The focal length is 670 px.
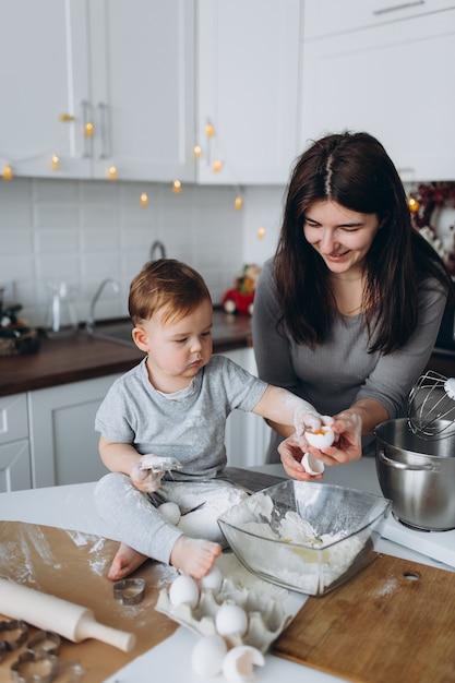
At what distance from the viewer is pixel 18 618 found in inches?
30.6

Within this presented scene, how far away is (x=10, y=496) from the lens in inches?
45.5

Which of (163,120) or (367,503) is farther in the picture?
(163,120)

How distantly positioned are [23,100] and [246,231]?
1.40 meters

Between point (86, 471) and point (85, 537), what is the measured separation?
1103 millimetres

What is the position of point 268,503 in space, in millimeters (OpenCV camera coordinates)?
(61, 240, 999)

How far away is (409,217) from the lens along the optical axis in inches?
53.6

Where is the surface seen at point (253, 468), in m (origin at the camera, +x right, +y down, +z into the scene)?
(0.05, 0.25, 1.32)

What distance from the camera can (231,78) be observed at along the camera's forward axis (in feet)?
8.19

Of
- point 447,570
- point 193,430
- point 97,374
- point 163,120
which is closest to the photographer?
point 447,570

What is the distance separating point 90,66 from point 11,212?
56 centimetres

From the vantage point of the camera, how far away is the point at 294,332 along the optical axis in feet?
4.90

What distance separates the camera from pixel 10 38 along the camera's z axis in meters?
1.96

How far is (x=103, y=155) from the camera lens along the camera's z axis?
7.41 feet

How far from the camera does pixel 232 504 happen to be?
102 cm

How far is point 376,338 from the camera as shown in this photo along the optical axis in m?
1.45

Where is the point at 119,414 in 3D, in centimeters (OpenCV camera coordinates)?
(-18, 12, 109)

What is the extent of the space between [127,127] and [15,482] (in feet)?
4.06

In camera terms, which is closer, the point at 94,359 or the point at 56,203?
the point at 94,359

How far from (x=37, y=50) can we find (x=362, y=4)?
40.7 inches

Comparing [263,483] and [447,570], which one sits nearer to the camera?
[447,570]

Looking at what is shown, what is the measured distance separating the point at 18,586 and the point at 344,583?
0.41 m

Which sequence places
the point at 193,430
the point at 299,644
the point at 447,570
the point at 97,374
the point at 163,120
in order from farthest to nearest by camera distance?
the point at 163,120 > the point at 97,374 > the point at 193,430 > the point at 447,570 > the point at 299,644
